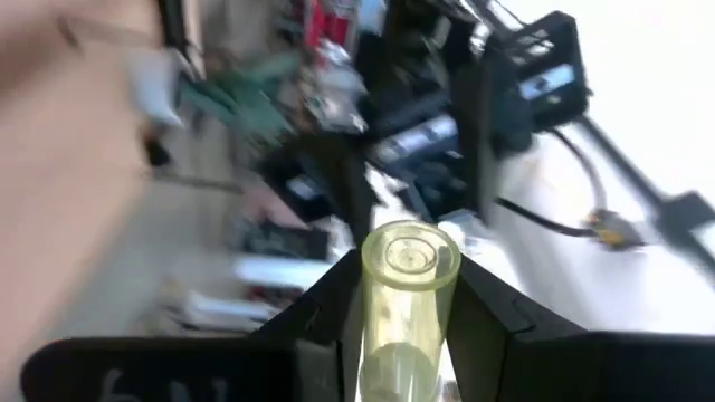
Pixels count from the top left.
In this photo, of the point at (155, 312) and the point at (464, 264), the one closer to the camera is the point at (464, 264).
From where the picture was taken, the point at (564, 38) is about 17 centimeters away.
The scene depth at the point at (267, 22) is 424 centimeters.
From the lens, the point at (565, 63) is about 18 centimeters away.
Looking at the point at (411, 312) and the point at (436, 117), the camera sits closer to the point at (411, 312).
As the crow flies, the point at (411, 312) to the point at (436, 117) is 14 centimeters.
